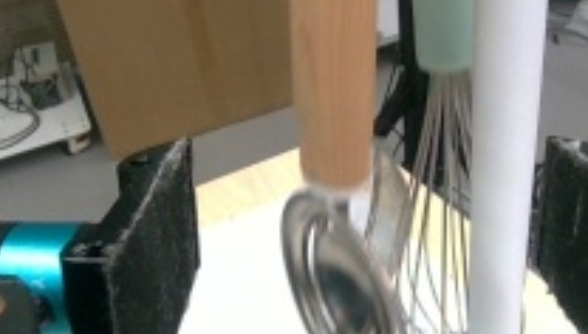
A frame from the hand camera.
Guess how far the spot at [210, 100] is from the lens.
Options: 2.04 metres | 3.19 metres
Answer:
2.04 metres
If I'm looking through this camera, how far away is the spot at [213, 117]?
Options: 1.44 metres | 0.99 metres | 2.08 metres
Answer:
2.08 metres
What depth would a depth sensor at the camera report for the spot at [38, 134]?
Options: 1.34 metres | 2.04 metres
Answer:
2.04 metres
Compute the depth of the spot at [80, 162] in camera coordinates.
Options: 2.00 metres | 1.34 metres
Answer:
2.00 metres
Would you say the spot at [278, 52] sits under 4 metres away from the camera?
Options: No | Yes
Answer:
Yes
what depth is the spot at [419, 15] at
Options: 0.05 metres | 0.20 metres | 0.10 metres
Answer:
0.20 metres
